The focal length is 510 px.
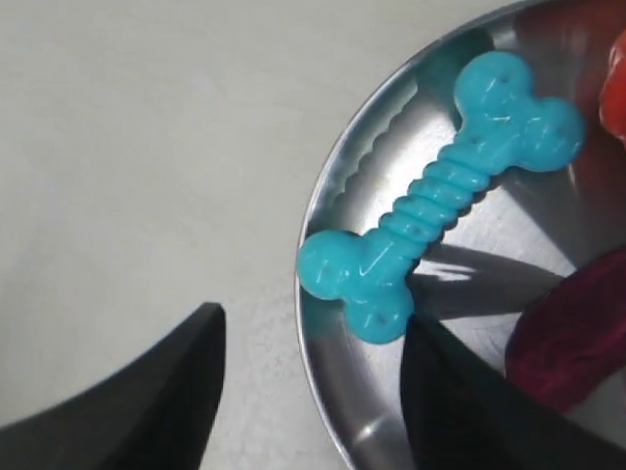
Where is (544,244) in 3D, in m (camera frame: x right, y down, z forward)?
(0.103, 0.004, 0.232)

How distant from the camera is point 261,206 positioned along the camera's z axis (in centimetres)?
26.3

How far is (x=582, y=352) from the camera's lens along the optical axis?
0.665ft

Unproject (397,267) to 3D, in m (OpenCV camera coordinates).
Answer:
(0.035, 0.013, 0.216)

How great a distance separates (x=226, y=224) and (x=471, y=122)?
0.130 metres

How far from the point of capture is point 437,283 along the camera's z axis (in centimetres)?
24.2

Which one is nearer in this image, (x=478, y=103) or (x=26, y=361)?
(x=478, y=103)

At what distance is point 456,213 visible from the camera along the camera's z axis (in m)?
0.220

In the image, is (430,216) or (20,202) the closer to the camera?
(430,216)

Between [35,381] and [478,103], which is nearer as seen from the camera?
[478,103]

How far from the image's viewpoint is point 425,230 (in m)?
0.216

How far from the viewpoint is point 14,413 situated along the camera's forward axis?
294mm

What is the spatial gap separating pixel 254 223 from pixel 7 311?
15.9 cm

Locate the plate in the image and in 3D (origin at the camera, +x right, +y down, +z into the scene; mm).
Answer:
[365, 403], at (24, 78, 241)

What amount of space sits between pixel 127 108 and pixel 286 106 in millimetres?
92

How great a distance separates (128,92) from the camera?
0.283 meters

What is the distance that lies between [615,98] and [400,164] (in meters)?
0.089

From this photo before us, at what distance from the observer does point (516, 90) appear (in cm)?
21.3

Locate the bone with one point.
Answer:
(441,197)
